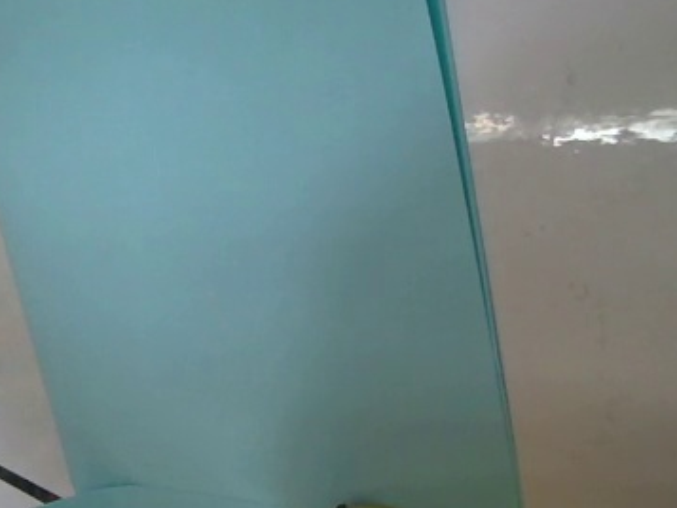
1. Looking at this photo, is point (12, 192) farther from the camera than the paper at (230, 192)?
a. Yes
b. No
a
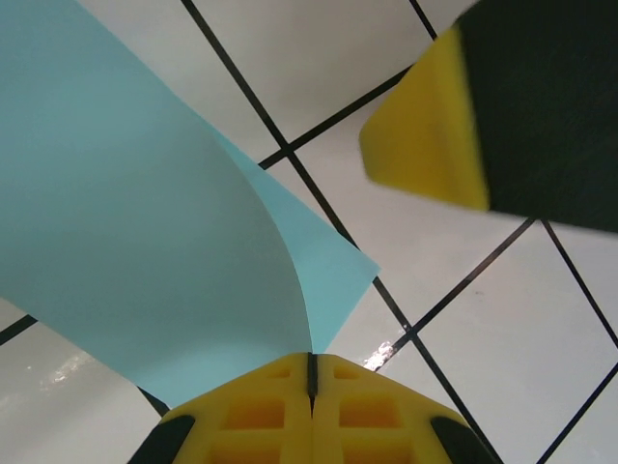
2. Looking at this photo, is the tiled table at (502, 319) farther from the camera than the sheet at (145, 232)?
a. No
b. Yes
b
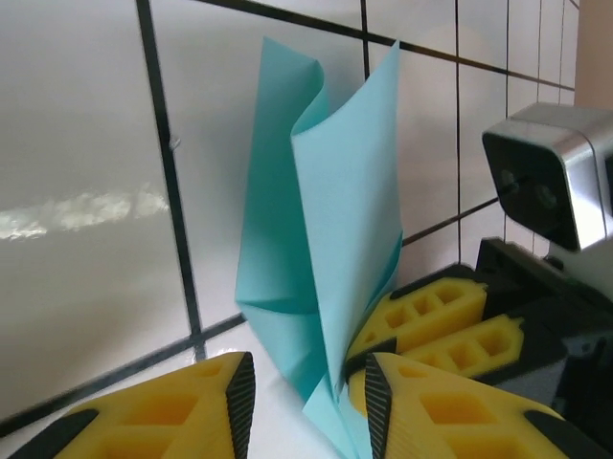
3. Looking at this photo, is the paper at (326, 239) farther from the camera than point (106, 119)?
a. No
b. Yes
b
